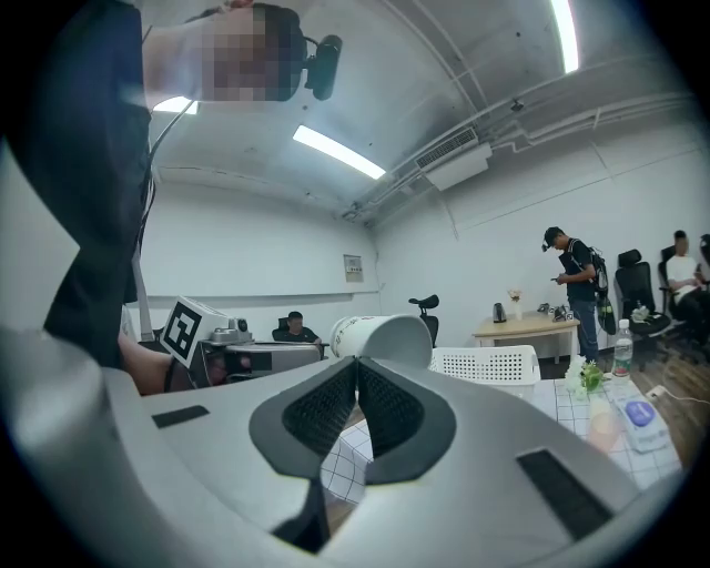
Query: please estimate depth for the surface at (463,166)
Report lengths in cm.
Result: 188.2 cm
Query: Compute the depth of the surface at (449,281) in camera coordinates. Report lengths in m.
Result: 2.588 m
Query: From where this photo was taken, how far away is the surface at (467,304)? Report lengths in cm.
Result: 235.4 cm
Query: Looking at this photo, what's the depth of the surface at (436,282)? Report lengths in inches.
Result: 109.4 in
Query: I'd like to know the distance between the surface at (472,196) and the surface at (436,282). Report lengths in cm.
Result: 155.3 cm
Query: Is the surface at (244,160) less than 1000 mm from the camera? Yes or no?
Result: no
